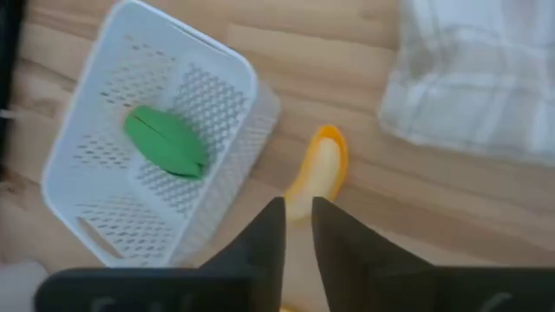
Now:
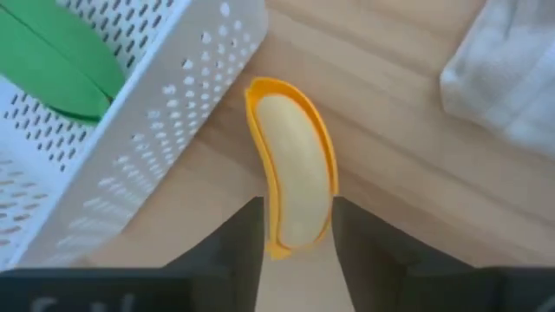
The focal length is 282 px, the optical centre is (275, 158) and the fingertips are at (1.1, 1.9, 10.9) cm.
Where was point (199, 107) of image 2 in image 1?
[248, 158]
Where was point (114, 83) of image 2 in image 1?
[202, 156]
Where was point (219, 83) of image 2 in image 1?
[257, 143]
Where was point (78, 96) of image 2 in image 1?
[182, 165]
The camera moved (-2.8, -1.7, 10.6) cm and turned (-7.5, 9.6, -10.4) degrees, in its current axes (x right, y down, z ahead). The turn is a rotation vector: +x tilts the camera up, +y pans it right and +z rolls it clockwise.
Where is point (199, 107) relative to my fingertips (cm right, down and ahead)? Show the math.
Same point in image 1: (248, 158)
Lens distortion: small
With the camera's turn undone = (248, 158) rotated by (7.5, -9.6, 10.4) degrees = (203, 111)
Shift in x = 203 - 199 = 4 px, too small to triangulate
Depth ≈ 13.2 cm
Right of the camera = (x - centre x) · depth / focal length = (199 - 275) · 13.2 / 282 = -3.6 cm
Down from the camera = (y - centre y) · depth / focal length = (107 - 158) · 13.2 / 282 = -2.4 cm
Offset = (right, down, depth) - fingertips = (-3.6, -2.4, 13.2) - (1.1, 1.9, 10.9) = (-4.7, -4.3, 2.3) cm
Would the fingertips close on that exact spot? no
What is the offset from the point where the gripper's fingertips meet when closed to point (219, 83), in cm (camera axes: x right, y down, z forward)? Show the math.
Same point in image 1: (257, 143)
Lens distortion: small, but the point shifts too little to triangulate reliably
Depth ≈ 13.2 cm
Right of the camera = (x - centre x) · depth / focal length = (219 - 275) · 13.2 / 282 = -2.6 cm
Down from the camera = (y - centre y) · depth / focal length = (83 - 158) · 13.2 / 282 = -3.5 cm
Offset = (right, down, depth) - fingertips = (-2.6, -3.5, 13.2) - (1.1, 1.9, 10.9) = (-3.7, -5.4, 2.3) cm
Would the fingertips close on that exact spot? no
